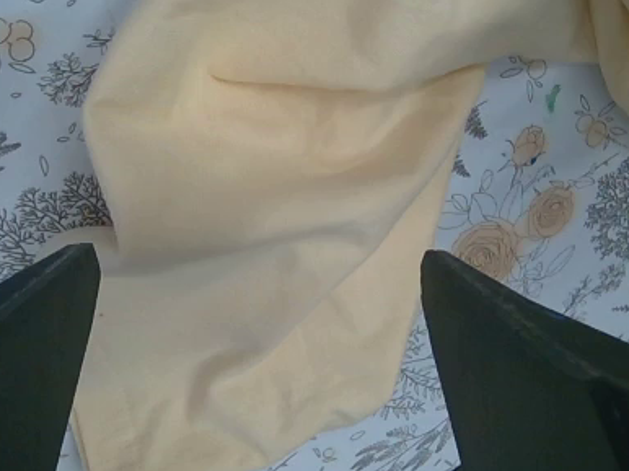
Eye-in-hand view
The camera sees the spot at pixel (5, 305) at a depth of 10.2 cm.
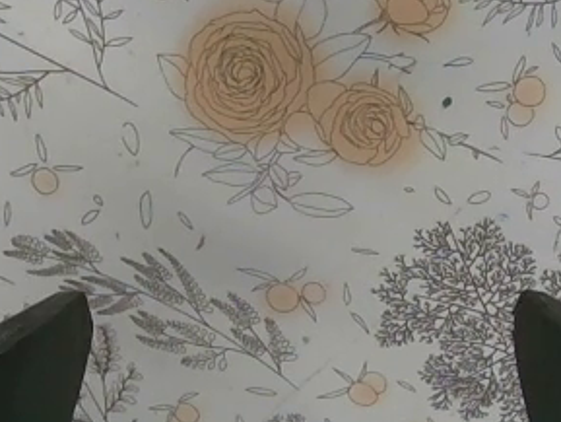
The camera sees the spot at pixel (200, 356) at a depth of 27.6 cm.
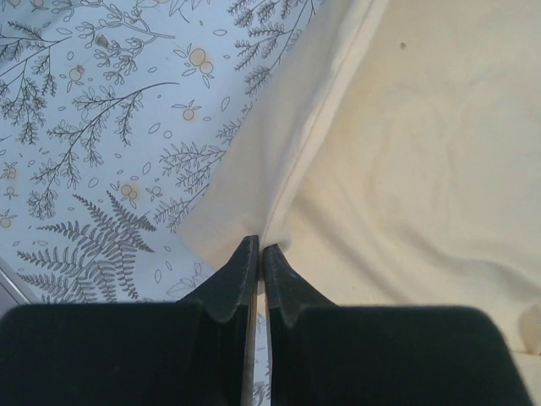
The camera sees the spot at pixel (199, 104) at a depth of 25.2 cm.
